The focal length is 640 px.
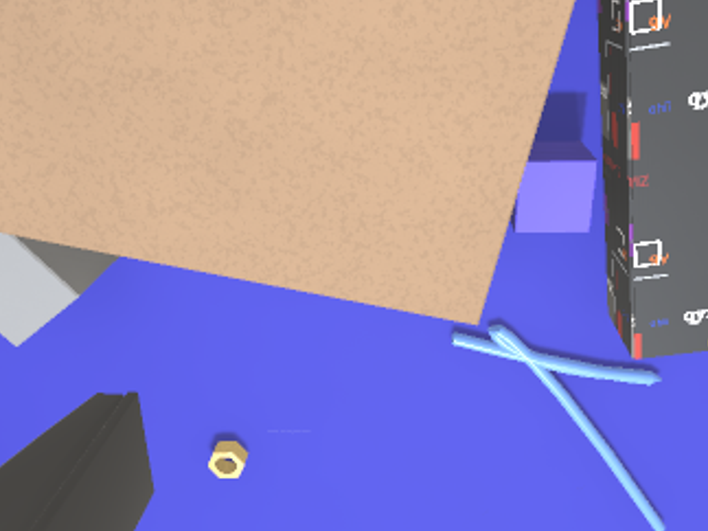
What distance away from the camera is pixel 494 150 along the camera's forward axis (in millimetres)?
198

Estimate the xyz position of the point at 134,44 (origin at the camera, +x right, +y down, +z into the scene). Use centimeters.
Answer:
(-6.5, -6.6, 19.5)

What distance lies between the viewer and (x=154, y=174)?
0.213 meters

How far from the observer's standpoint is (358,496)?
33.5 centimetres

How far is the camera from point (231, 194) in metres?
0.213

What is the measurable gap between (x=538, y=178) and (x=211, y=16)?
120 mm

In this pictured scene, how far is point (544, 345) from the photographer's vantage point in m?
0.286

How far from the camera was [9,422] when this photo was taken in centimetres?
33.3

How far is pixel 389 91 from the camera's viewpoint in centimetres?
19.4

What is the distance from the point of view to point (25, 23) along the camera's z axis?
196mm

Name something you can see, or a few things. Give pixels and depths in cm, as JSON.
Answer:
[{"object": "cube", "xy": [555, 189], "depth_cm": 22.6}, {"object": "nut", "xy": [229, 466], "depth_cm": 32.9}, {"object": "block", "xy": [20, 279], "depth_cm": 25.0}, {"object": "box", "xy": [266, 58], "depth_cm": 19.3}]

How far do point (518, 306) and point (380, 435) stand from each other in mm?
96

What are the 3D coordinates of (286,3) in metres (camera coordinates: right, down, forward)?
(-0.019, -0.076, 0.186)
